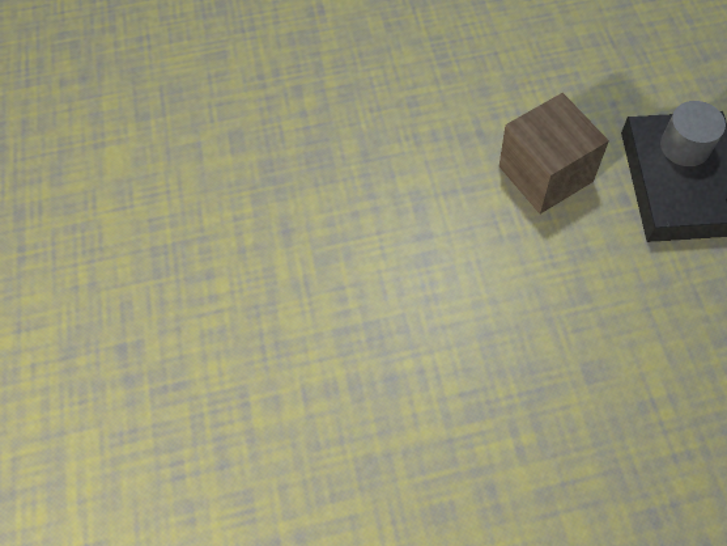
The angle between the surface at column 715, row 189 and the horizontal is 0°.
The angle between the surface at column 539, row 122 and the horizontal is 0°.
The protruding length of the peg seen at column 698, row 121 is 20 mm.
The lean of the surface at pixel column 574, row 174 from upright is 0°.
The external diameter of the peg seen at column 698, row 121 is 25 mm.
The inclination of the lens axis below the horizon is 64°.
